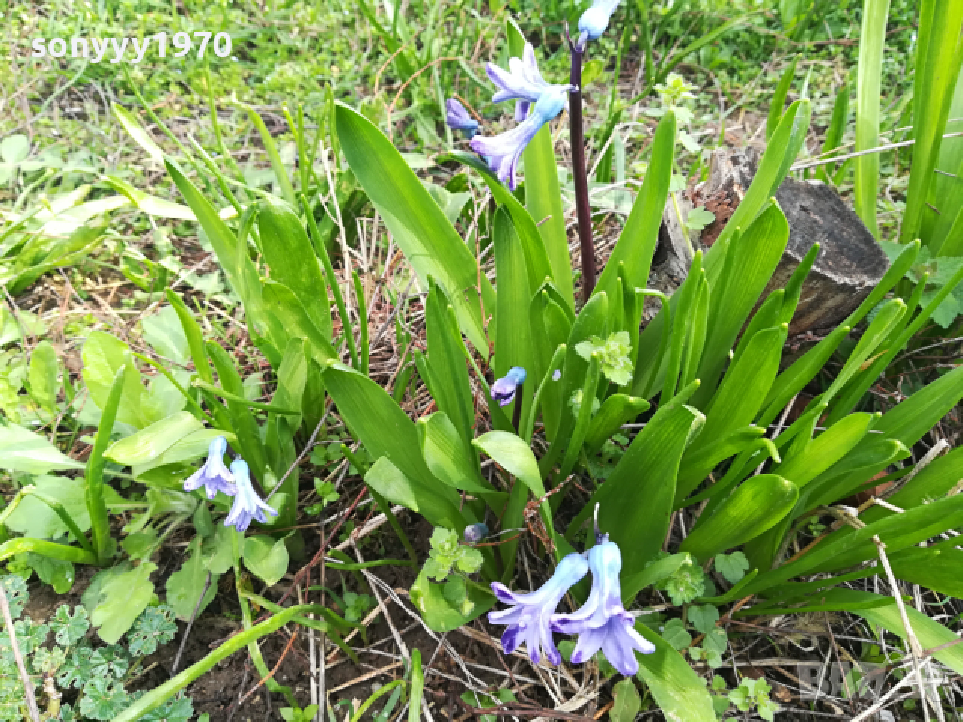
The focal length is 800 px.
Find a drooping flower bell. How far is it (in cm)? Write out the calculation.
Pixel: (604, 615)
Edge pixels: (596, 533), (616, 668)
Size in the image = sqrt((616 - 596)**2 + (668 - 533)**2) = 136 px
Actual size ~ 3.0 cm
Distance = focal length * actual size / size in the image = 800 * 3.0 / 136 = 17.6 cm
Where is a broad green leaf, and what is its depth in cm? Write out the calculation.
Pixel: (416, 218)
Edge pixels: (337, 104), (485, 354)
Size in the image = sqrt((485 - 337)**2 + (354 - 104)**2) = 291 px
Actual size ~ 8.5 cm
Distance = focal length * actual size / size in the image = 800 * 8.5 / 291 = 23.4 cm
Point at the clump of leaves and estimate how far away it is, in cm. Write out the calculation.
Pixel: (611, 355)
Edge pixels: (589, 339), (631, 372)
Size in the image = sqrt((631 - 589)**2 + (372 - 339)**2) = 53 px
Actual size ~ 1.4 cm
Distance = focal length * actual size / size in the image = 800 * 1.4 / 53 = 21.1 cm
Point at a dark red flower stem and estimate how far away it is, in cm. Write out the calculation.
Pixel: (581, 169)
Edge pixels: (569, 39), (587, 301)
Size in the image = sqrt((587 - 569)**2 + (301 - 39)**2) = 263 px
Actual size ~ 7.4 cm
Distance = focal length * actual size / size in the image = 800 * 7.4 / 263 = 22.5 cm
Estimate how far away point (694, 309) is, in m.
0.20
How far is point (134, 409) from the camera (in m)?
0.26
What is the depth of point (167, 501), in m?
0.26
